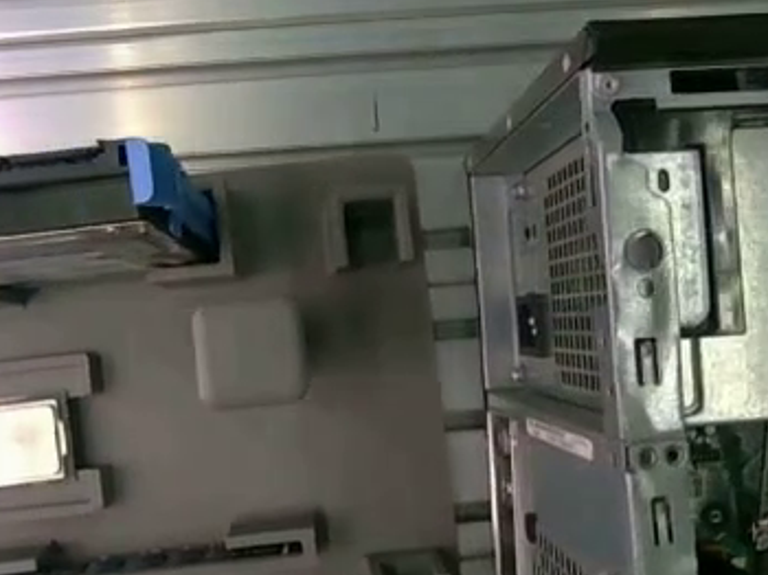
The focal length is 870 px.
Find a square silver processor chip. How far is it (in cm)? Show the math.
Position in the image: (25, 431)
Opposite edges: (20, 403), (29, 483)
Size in pixels = √((29 − 20)² + (483 − 403)²) = 81 px
True size ≈ 3.3 cm
Depth = focal length × true size ÷ size in pixels = 870 × 3.3 ÷ 81 = 35.4 cm
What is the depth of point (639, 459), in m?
0.20
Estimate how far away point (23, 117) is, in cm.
37.9
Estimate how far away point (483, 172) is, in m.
0.36
